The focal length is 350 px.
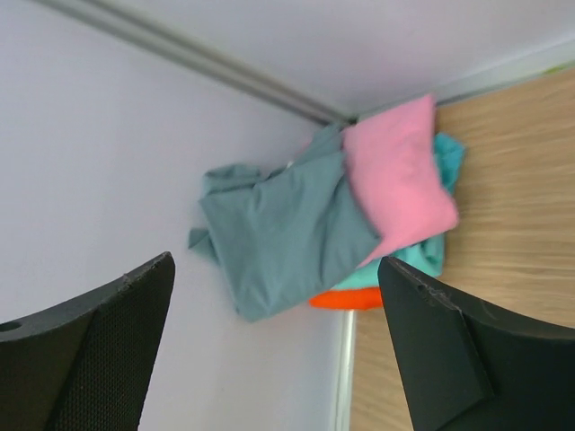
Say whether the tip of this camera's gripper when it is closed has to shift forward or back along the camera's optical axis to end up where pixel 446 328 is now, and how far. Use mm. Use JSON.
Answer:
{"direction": "back", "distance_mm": 60}

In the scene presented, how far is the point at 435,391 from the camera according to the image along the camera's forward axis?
9.7 centimetres

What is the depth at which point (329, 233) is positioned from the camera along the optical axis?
0.446 metres

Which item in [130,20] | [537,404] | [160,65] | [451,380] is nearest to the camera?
[537,404]

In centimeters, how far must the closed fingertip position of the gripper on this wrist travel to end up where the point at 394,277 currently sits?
4.7

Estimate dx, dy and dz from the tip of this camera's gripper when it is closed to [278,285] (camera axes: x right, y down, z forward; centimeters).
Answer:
(-0.9, 7.1, 31.3)

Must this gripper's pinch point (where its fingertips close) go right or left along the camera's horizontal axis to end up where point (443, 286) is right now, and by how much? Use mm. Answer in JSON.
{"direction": "right", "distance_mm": 49}

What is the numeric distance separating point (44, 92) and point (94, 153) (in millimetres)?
75

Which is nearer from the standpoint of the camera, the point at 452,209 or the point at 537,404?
the point at 537,404

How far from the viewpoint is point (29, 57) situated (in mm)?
358

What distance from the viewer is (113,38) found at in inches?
16.12

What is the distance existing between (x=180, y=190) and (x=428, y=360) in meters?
0.404

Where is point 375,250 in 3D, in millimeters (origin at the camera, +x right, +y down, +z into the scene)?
(103, 39, 417)

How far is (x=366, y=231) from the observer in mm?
408

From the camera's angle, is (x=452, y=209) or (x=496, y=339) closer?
(x=496, y=339)

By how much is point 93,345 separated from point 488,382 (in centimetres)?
8.8

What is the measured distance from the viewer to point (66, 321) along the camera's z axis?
0.078 m

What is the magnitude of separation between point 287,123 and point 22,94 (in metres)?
0.348

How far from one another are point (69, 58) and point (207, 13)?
0.159 meters

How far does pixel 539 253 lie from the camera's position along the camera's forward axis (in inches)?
14.15

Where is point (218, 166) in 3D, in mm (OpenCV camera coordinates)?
(-97, -71, 491)

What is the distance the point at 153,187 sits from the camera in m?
0.433

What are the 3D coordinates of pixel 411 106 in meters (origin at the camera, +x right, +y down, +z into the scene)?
(0.165, -0.150, 0.473)

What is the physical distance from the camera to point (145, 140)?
42.9 centimetres

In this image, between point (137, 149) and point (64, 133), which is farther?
point (137, 149)

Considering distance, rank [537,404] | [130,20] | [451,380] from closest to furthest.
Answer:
[537,404] < [451,380] < [130,20]

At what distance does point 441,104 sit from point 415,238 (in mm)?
208
